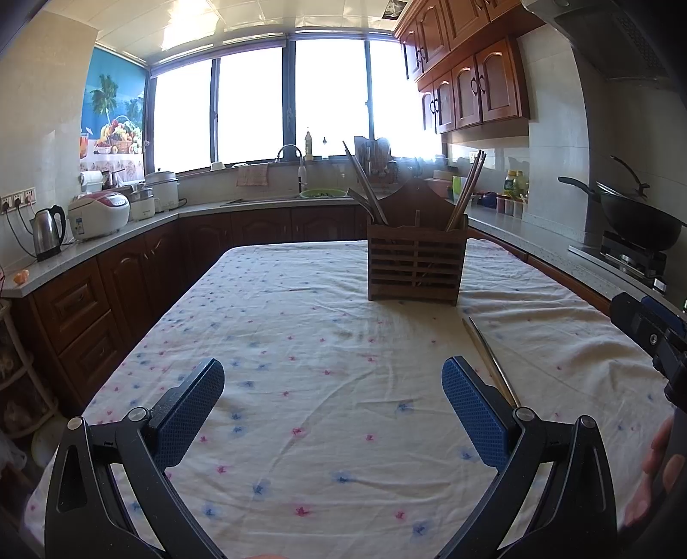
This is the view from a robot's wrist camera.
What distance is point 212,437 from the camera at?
0.172 metres

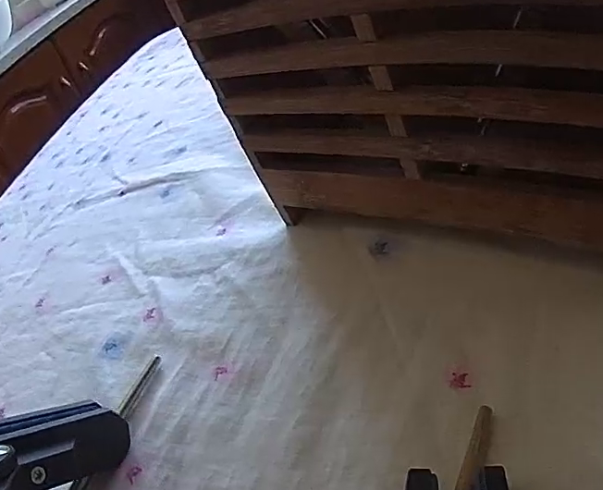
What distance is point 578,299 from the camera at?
0.141 metres

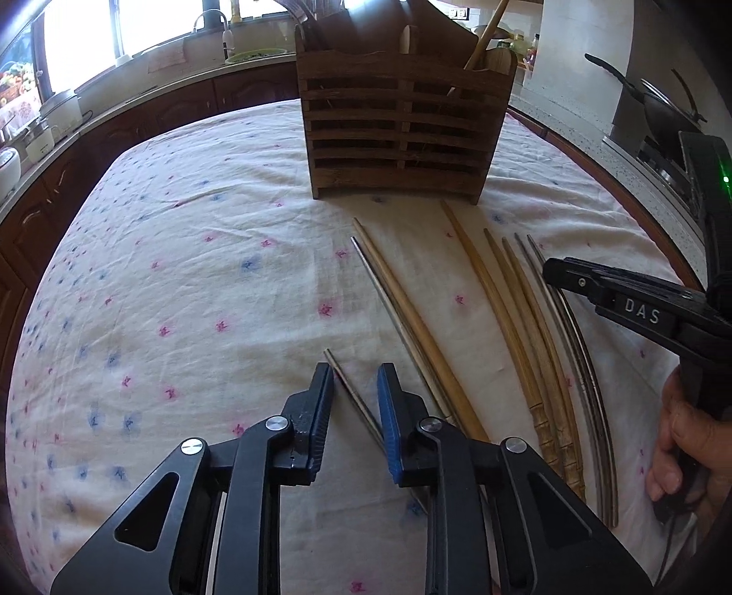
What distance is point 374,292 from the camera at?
0.155 metres

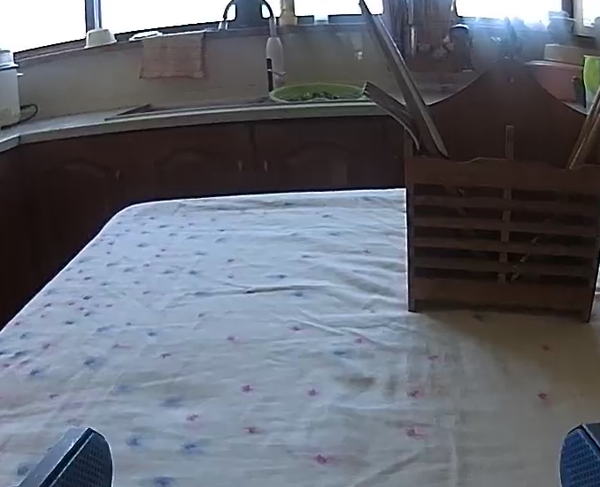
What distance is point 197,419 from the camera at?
0.281 metres

